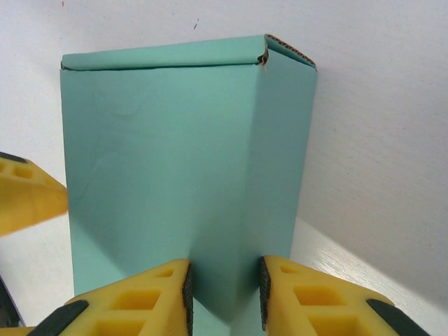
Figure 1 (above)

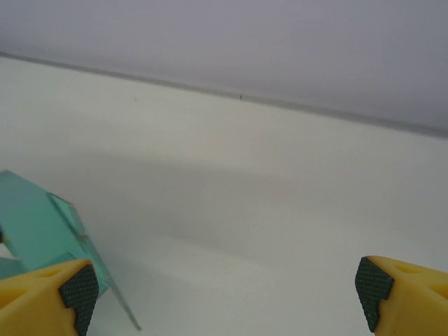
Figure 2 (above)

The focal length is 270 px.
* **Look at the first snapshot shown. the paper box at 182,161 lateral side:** left
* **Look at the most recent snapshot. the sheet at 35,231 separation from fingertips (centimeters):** 18
